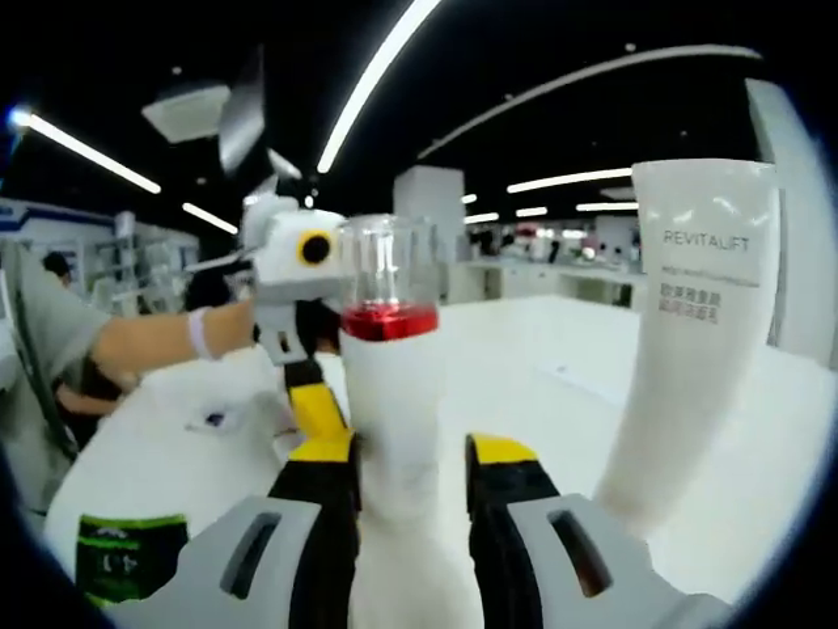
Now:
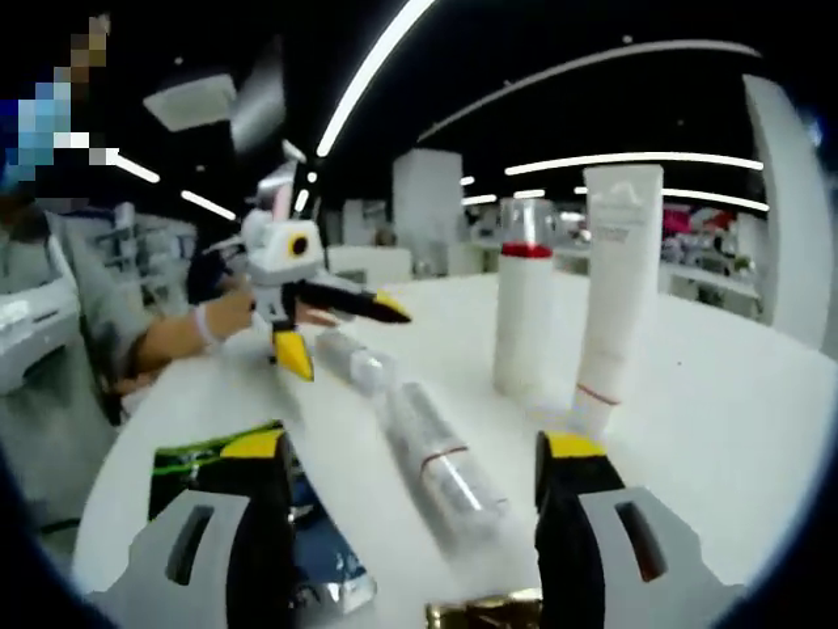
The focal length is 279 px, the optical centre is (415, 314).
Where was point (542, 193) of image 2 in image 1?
[544, 211]
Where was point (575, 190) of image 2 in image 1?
[577, 207]
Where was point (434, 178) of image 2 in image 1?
[435, 196]
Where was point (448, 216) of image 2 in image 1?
[450, 236]
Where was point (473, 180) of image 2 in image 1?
[475, 198]
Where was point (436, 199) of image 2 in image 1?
[438, 218]
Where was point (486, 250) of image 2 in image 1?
[488, 270]
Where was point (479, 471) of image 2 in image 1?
out of view
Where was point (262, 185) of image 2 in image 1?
[247, 202]
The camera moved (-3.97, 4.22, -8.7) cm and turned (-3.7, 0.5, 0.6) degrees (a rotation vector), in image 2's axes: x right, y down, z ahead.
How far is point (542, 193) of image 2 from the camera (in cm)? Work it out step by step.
Match in image 1: (544, 211)
Lens distortion: too large to triangulate
Estimated depth ≈ 442.4 cm
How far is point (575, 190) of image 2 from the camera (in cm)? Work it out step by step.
Match in image 1: (577, 207)
Lens distortion: too large to triangulate
Estimated depth ≈ 401.9 cm
